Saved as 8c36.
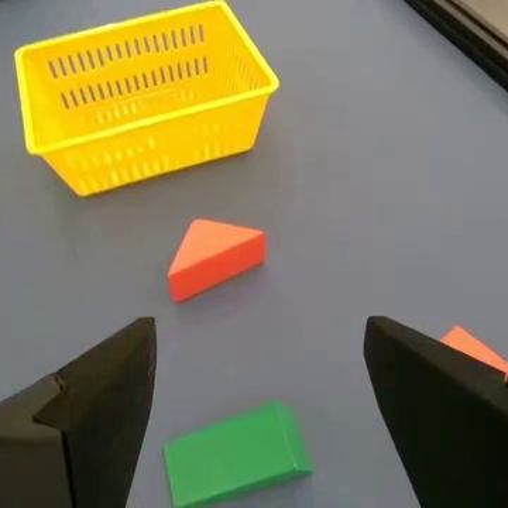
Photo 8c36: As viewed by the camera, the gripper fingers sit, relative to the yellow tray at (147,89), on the right.
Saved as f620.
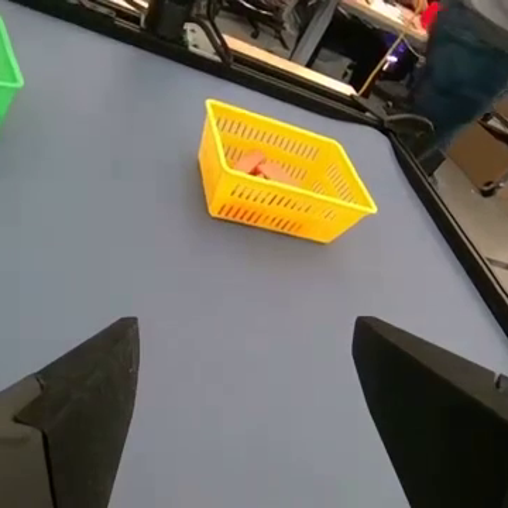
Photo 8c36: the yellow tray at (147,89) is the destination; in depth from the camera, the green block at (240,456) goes farther
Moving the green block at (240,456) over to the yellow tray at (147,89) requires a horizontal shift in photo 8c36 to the left.
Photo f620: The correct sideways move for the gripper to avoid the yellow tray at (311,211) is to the left.
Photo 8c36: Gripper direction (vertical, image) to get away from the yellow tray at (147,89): down.
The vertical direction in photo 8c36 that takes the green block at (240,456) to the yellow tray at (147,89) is up.
